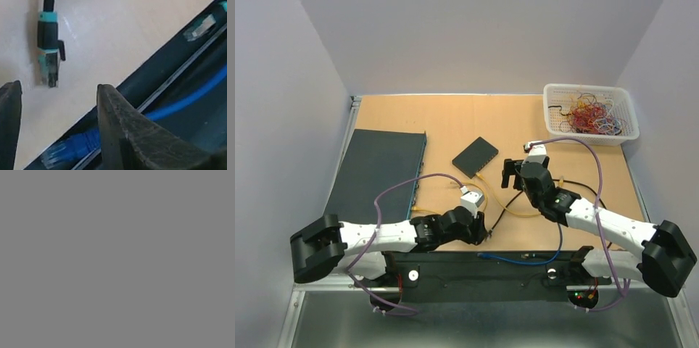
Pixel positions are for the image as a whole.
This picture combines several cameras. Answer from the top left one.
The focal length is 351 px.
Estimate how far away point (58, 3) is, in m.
0.21
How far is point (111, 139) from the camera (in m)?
0.10
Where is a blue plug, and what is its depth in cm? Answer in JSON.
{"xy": [69, 148], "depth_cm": 21.7}
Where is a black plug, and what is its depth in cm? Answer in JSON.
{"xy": [48, 52], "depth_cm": 19.6}
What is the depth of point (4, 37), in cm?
19.5
